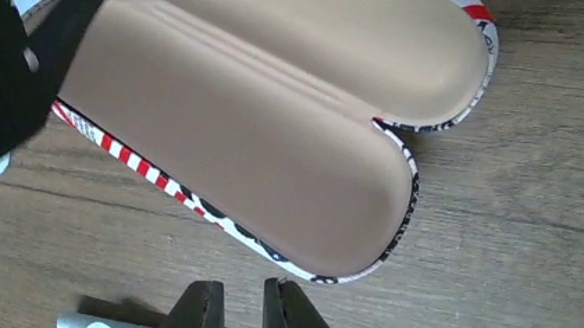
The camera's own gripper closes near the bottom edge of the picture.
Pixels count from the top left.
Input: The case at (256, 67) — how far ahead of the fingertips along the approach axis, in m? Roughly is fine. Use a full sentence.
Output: Moving straight along its axis, the tool tip reaches the level of the case at (256, 67) after 0.12 m.
